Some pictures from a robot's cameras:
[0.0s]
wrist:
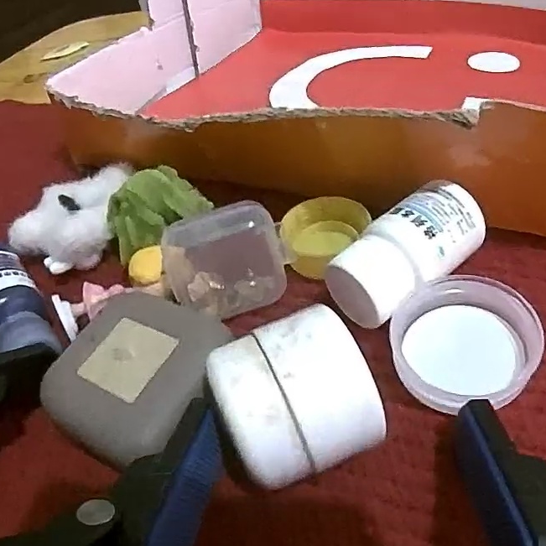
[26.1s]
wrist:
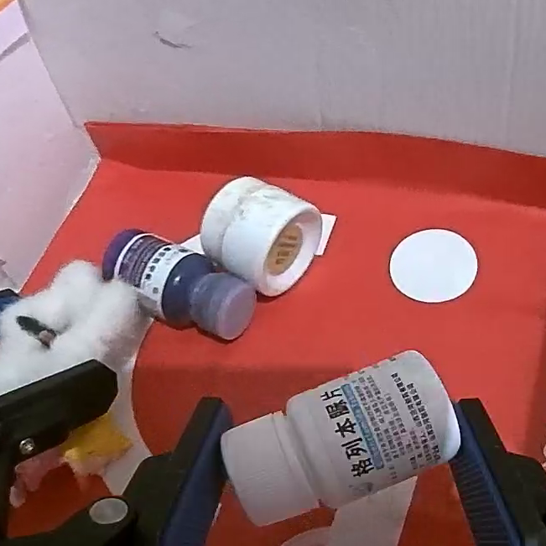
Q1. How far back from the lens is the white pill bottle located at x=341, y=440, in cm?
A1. 9.6 cm

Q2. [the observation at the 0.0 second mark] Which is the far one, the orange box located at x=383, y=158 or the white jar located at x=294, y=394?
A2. the orange box

